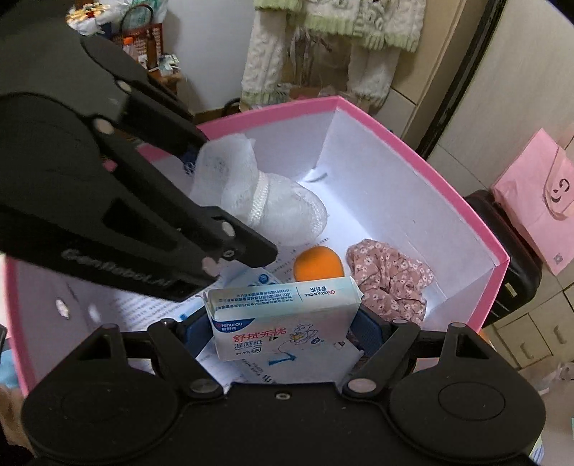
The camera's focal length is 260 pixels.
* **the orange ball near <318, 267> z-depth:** 209 millimeters
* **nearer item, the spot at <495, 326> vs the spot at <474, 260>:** the spot at <474, 260>
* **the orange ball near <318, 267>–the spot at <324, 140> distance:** 138 millimeters
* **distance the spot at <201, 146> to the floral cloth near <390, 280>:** 175 millimeters
